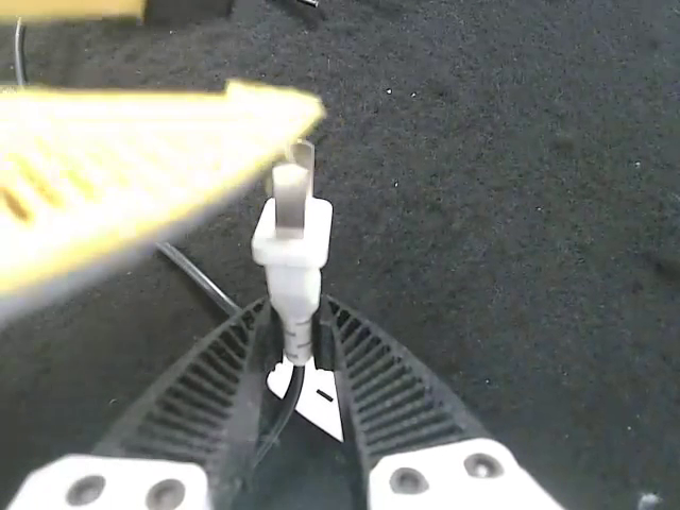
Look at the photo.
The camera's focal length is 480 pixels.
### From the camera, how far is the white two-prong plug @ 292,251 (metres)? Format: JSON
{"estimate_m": 0.102}

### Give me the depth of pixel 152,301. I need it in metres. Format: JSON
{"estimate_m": 0.175}

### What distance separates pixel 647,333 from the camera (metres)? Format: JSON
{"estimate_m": 0.198}

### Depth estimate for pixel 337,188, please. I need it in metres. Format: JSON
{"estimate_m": 0.197}

